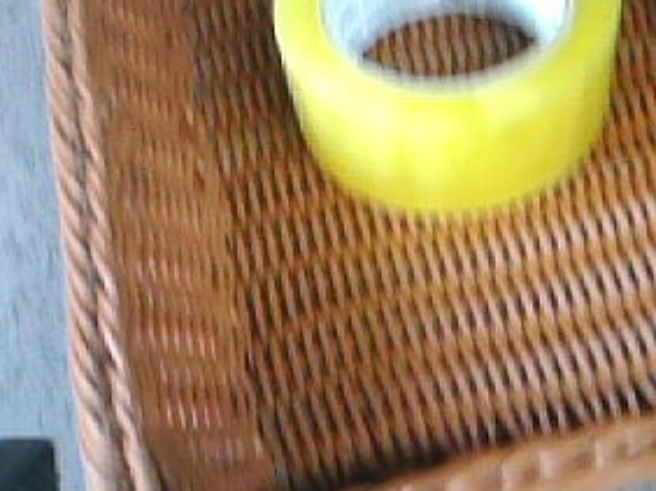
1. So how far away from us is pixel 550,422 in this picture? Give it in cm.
Roughly 32.8 centimetres
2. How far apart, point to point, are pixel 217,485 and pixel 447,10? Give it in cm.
Roughly 19.8 centimetres
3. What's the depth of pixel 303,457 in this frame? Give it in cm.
Roughly 33.6 centimetres
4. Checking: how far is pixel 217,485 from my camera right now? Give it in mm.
Roughly 304 millimetres
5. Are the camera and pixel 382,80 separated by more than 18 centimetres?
Yes
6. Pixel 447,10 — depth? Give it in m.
Roughly 0.412 metres
